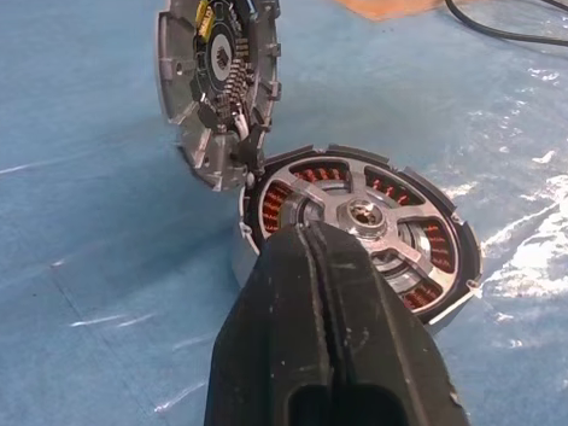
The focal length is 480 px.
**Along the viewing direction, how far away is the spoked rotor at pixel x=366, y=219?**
approximately 19.0 cm

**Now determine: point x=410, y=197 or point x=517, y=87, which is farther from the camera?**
point x=517, y=87

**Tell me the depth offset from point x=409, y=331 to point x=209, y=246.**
approximately 13.5 cm

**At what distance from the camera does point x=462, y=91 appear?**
approximately 38.4 cm

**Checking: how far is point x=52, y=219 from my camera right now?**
approximately 19.3 cm

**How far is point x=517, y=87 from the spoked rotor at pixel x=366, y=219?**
approximately 30.1 cm

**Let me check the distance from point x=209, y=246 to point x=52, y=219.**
approximately 6.7 cm

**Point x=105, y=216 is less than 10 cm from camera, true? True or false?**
false

